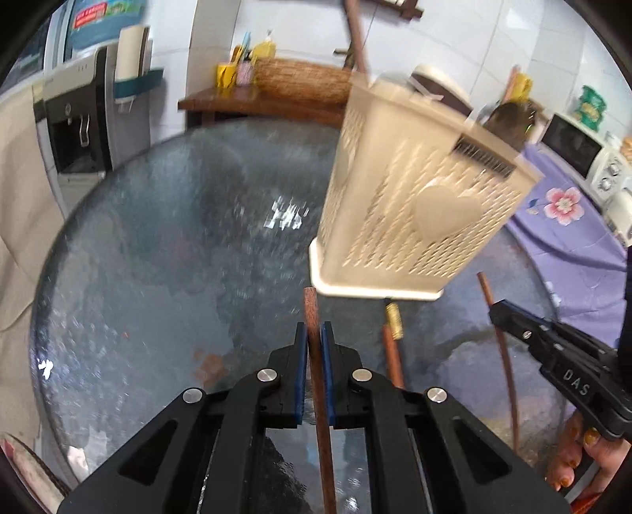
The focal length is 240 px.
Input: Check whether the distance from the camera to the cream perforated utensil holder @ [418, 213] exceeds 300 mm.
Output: No
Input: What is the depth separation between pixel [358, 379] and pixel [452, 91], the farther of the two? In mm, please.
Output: 589
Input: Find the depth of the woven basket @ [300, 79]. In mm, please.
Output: 566
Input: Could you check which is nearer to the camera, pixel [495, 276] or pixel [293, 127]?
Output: pixel [495, 276]
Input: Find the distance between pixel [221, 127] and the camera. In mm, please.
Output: 404
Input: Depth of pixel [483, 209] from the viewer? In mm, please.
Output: 133
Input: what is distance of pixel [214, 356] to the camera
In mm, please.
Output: 148
